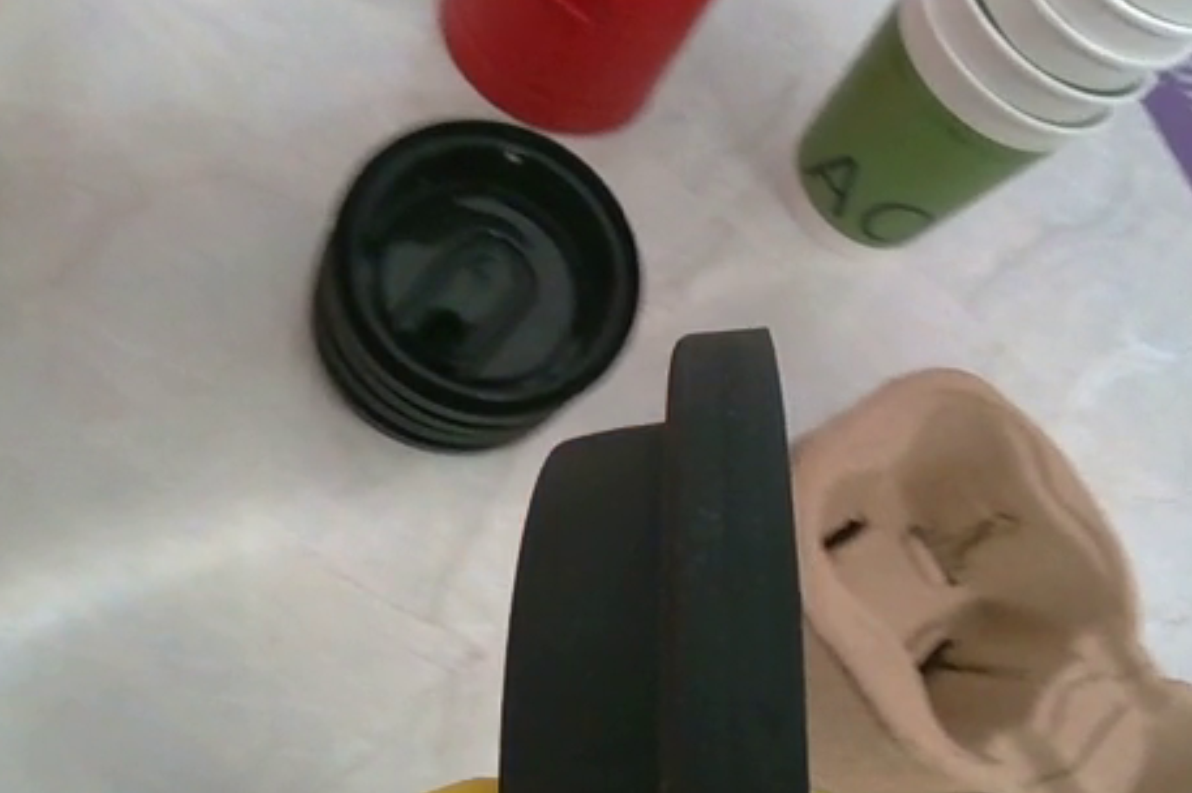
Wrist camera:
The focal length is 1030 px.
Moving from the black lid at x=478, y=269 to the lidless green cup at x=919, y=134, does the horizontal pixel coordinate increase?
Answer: yes
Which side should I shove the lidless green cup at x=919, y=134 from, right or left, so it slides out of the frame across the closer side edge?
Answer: left
